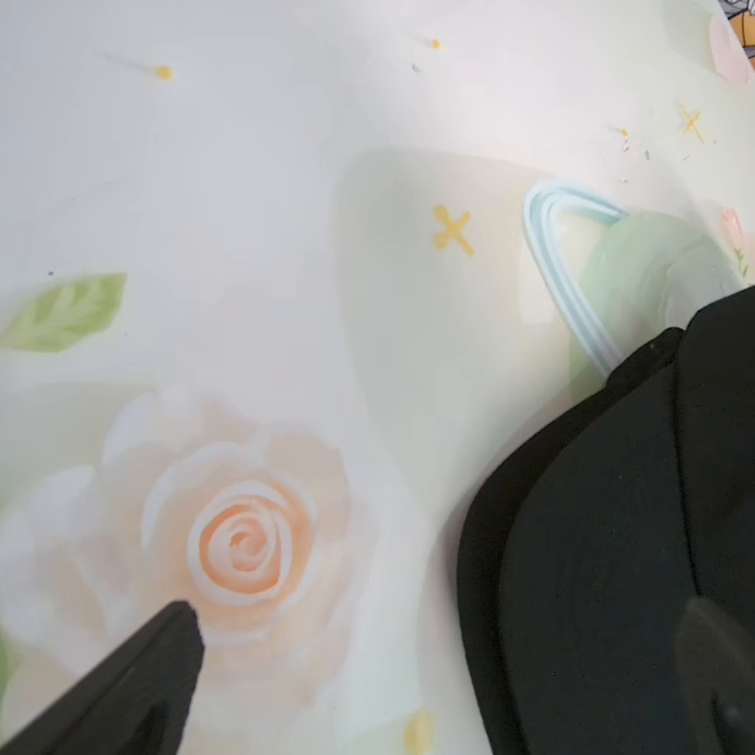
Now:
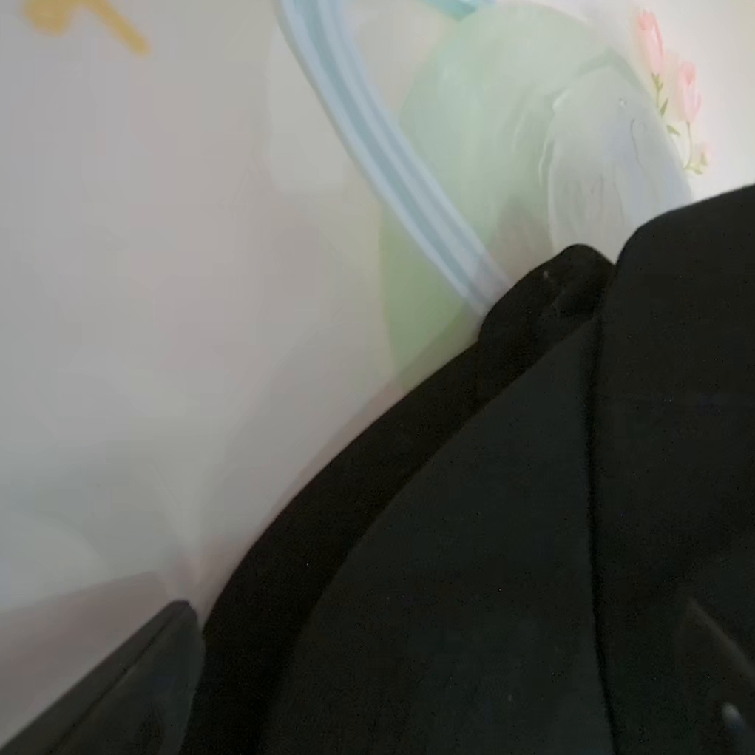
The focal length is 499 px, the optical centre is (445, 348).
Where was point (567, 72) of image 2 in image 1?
[675, 251]
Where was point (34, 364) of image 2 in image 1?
[427, 398]
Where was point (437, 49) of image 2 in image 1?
[598, 243]
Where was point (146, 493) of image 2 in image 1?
[463, 473]
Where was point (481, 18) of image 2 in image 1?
[622, 224]
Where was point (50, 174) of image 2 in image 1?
[437, 311]
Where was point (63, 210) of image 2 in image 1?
[441, 327]
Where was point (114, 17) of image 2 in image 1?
[463, 240]
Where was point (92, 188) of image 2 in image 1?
[451, 318]
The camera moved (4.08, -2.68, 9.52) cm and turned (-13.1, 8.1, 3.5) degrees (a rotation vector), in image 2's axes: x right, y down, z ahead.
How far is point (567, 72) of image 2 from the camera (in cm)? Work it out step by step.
Match in image 1: (675, 251)
Lens distortion: small, but non-square pixels can throw off triangulation
Depth ≈ 19.3 cm
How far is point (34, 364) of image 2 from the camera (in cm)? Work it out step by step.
Match in image 1: (427, 398)
Lens distortion: small
With the camera's turn undone = (427, 398) rotated by (13.1, -8.1, -3.5) degrees = (355, 286)
Parallax in x = 355 − 34 = 321 px
Pixels from centre = 355 − 445 = -90 px
Depth = (focal length × move right − pixels from centre × move ahead) ÷ parallax = (499 × 4.08 − (-90) × 9.52) ÷ 321 = (2035.92 − (-856.8)) ÷ 321 = 2892.72 ÷ 321 = 9.0 cm
